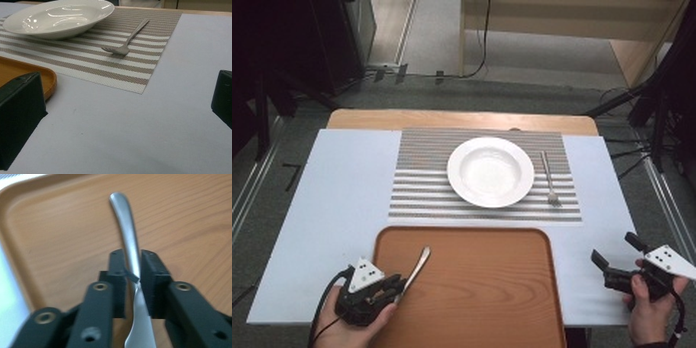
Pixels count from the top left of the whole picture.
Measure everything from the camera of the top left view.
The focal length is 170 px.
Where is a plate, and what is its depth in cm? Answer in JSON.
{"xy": [59, 16], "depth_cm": 39.5}
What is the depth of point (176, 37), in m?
0.294
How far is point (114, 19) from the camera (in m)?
0.393
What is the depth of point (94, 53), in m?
0.269
